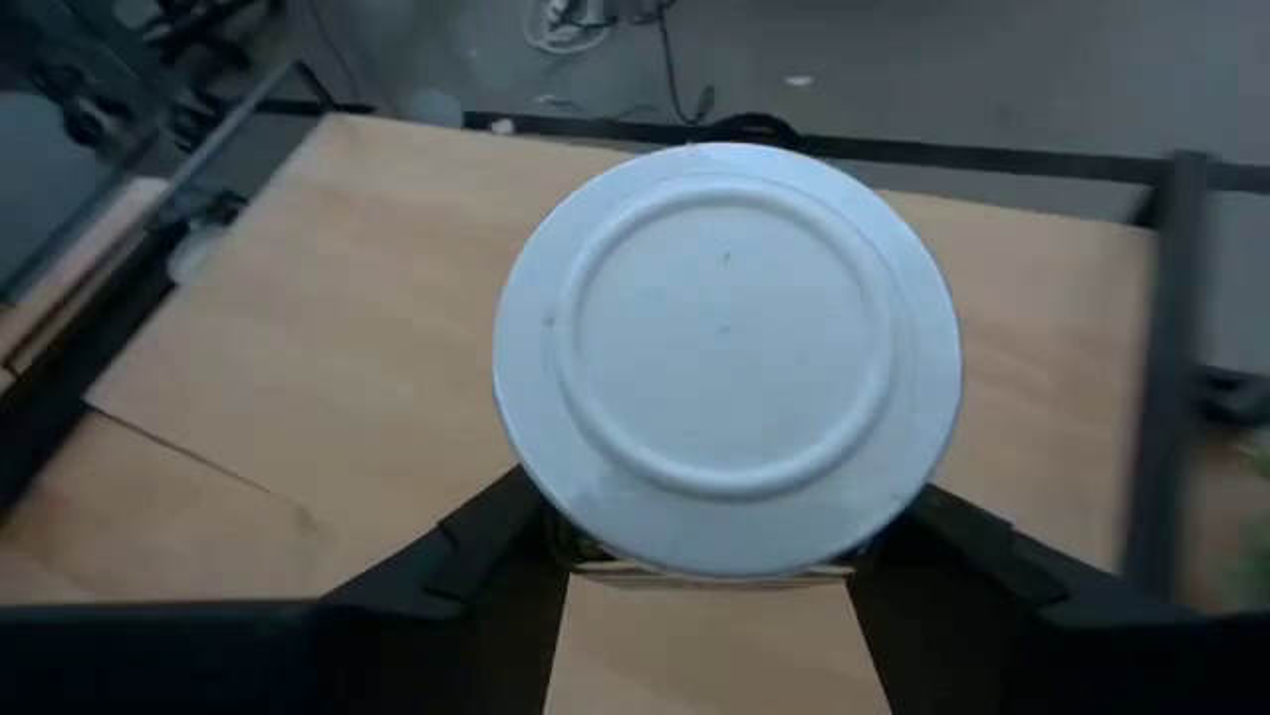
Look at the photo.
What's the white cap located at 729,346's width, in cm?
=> 4.7 cm
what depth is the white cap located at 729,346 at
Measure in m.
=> 0.061 m
